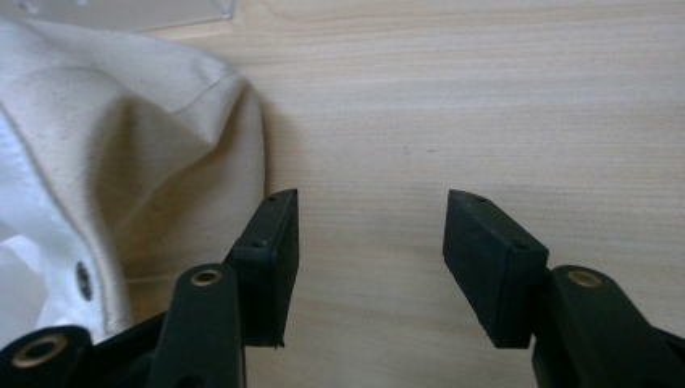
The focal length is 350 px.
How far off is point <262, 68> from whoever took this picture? 0.177 metres
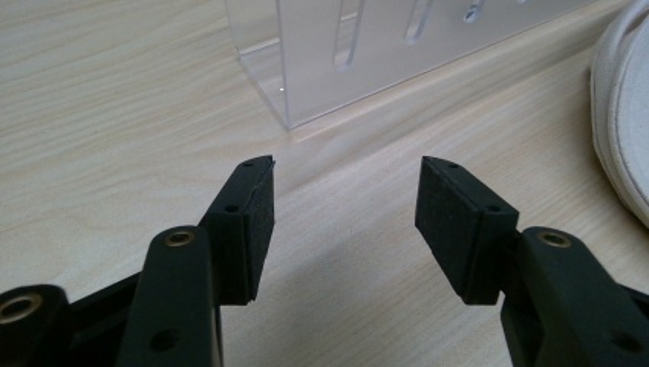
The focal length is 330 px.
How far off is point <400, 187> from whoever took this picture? 0.151 metres
